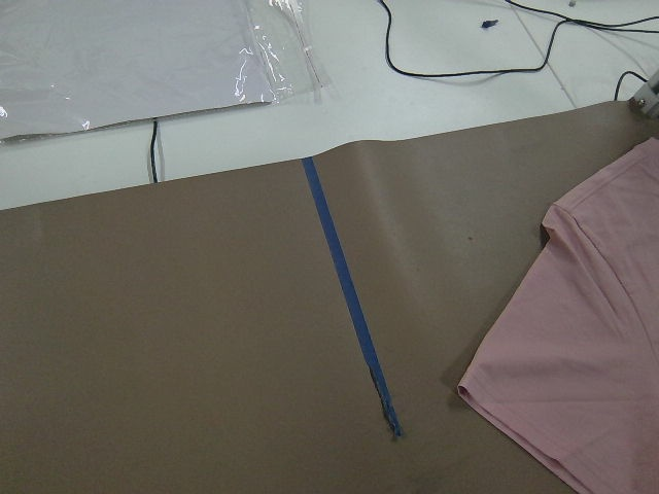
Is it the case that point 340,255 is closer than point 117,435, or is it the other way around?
point 117,435

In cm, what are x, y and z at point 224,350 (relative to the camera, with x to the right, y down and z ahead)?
(-8.0, 7.7, 36.6)

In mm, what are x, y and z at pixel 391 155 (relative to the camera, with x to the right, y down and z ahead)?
(59, -90, 460)

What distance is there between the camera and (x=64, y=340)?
35.8cm

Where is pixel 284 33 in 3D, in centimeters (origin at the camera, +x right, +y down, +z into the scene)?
(-6.3, -30.1, 66.6)

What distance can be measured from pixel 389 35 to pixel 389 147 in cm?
30.7

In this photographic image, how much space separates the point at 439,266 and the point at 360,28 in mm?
432

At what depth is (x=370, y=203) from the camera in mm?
435

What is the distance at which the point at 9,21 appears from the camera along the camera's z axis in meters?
0.625

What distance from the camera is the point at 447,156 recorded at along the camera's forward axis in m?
0.466

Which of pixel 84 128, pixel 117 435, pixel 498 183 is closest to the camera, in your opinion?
pixel 117 435

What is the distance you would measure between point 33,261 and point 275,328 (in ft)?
0.660

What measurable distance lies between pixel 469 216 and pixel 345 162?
0.410 feet

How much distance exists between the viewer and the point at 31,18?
2.068ft

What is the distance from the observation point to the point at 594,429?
1.200 ft

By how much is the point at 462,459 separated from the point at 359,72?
49.8 cm

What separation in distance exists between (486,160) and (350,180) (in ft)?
0.457

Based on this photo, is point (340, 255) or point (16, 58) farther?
point (16, 58)

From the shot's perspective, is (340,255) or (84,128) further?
(84,128)

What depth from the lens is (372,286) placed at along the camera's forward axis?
1.312 feet

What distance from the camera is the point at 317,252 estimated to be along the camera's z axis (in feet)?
1.342

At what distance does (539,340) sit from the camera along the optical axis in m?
0.393

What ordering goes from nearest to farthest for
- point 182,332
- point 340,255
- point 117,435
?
1. point 117,435
2. point 182,332
3. point 340,255
